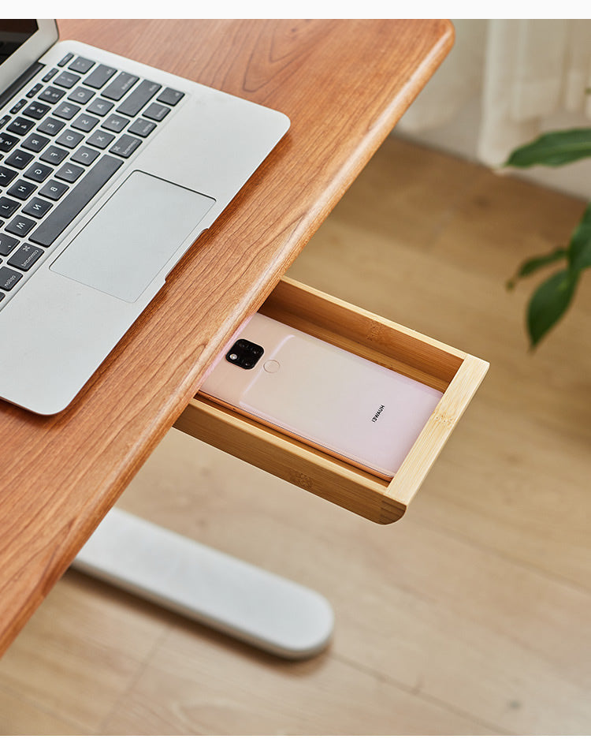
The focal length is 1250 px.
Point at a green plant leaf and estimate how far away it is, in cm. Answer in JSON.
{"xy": [550, 303], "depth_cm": 147.6}
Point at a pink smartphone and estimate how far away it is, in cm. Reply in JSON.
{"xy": [322, 393], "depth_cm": 100.6}
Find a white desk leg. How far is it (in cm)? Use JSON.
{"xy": [207, 586], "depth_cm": 144.1}
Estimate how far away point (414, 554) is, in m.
1.506
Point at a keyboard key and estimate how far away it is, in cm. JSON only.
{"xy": [76, 200], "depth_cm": 91.8}
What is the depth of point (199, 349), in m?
0.870
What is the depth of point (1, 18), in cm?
95.8
